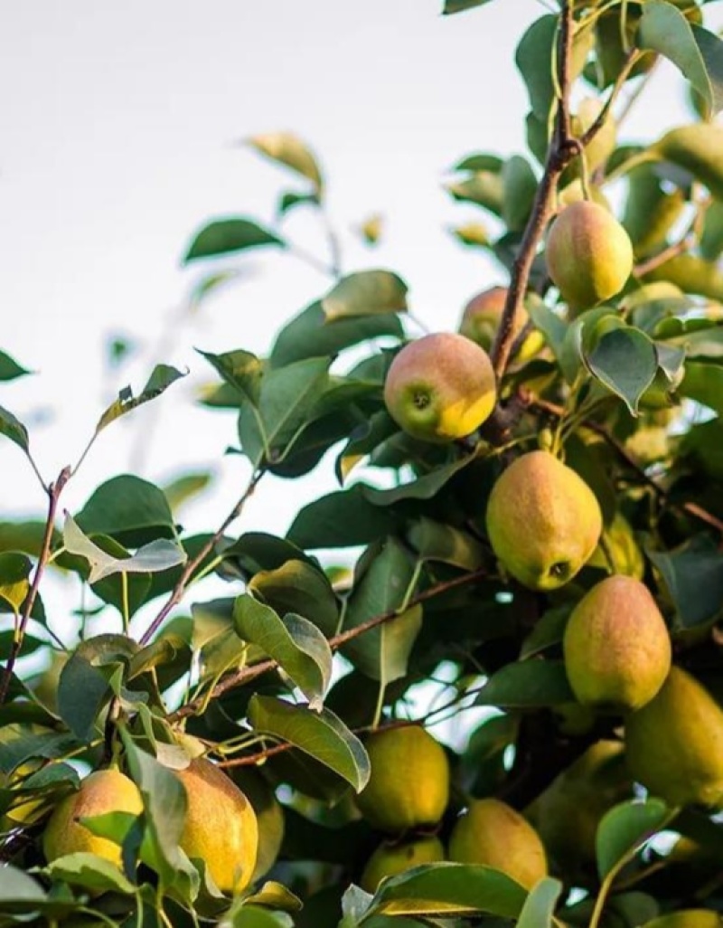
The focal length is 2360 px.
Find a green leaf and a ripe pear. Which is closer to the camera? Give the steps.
Green leaf: pixel (448, 893), depth ≈ 114.4 cm
Ripe pear: pixel (542, 520), depth ≈ 132.1 cm
Depths: 114.4 < 132.1
Answer: green leaf
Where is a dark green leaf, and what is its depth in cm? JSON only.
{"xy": [314, 736], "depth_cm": 120.2}
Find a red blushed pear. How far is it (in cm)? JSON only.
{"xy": [440, 387], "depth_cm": 133.6}
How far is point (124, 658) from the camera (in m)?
1.209
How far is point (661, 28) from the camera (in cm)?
134.1
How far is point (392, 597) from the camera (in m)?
1.370
